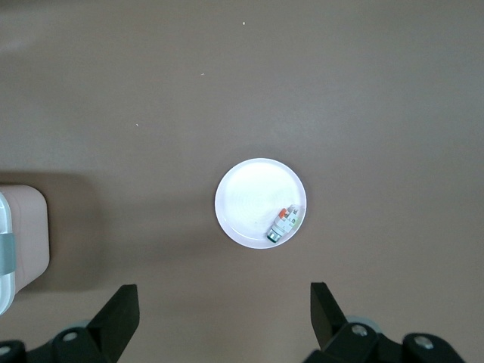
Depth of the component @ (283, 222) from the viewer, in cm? 57.3 centimetres
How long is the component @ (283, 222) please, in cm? 8.6 centimetres
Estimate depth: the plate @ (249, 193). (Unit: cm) 60.3 centimetres
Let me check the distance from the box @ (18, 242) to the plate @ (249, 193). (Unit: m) 0.422 metres
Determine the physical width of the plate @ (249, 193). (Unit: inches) 7.3 inches
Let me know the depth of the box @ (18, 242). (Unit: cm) 50.2 centimetres
